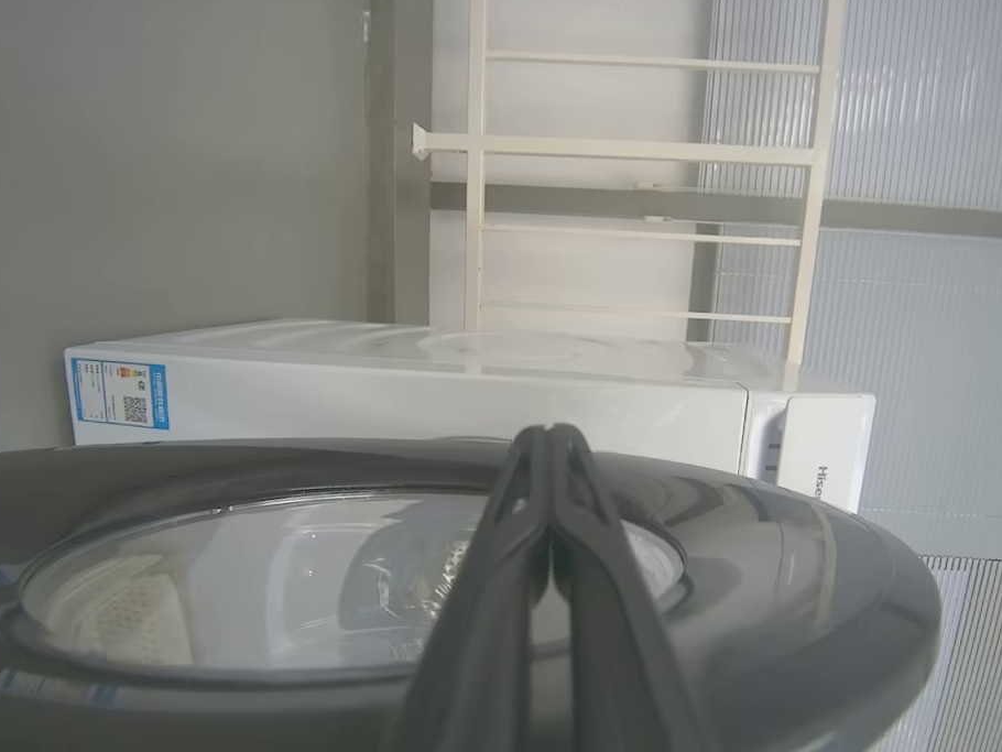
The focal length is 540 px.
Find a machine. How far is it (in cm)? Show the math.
Location: (410, 388)
Edges: (64, 365), (870, 435)
Size in pixels = sqrt((870 - 64)**2 + (435 - 365)**2) = 809 px
True size ~ 75.6 cm
Depth = focal length * true size / size in pixels = 540 * 75.6 / 809 = 50.5 cm
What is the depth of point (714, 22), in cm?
106.0
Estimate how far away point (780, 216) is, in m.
1.135
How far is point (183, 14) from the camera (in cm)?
64.0
